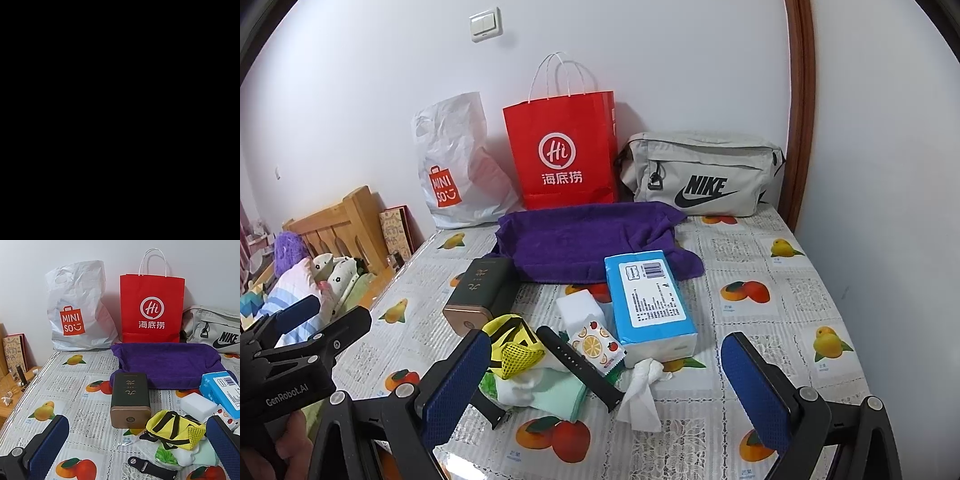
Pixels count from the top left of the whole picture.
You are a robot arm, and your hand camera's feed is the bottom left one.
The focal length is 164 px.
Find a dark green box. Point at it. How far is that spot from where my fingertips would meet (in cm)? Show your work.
Where the fingertips would meet: at (137, 412), depth ~ 13.1 cm
Dark green box: at (130, 399), depth ~ 32.7 cm
Ahead = object depth - fingertip depth = 32.7 - 13.1 = 19.6 cm
Right of the fingertips ~ -1.5 cm
Down from the fingertips ~ 2.6 cm
Straight-line distance = sqrt(ahead**2 + right**2 + down**2) = sqrt(19.6**2 + (-1.5)**2 + 2.6**2) = 19.8 cm
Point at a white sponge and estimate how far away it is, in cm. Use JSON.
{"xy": [198, 406], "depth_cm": 33.7}
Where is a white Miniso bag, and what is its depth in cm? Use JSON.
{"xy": [75, 310], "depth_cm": 47.7}
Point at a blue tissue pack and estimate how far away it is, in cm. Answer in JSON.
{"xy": [227, 395], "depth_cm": 34.3}
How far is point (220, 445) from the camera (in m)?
0.086
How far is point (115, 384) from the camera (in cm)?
36.6
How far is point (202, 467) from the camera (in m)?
0.261
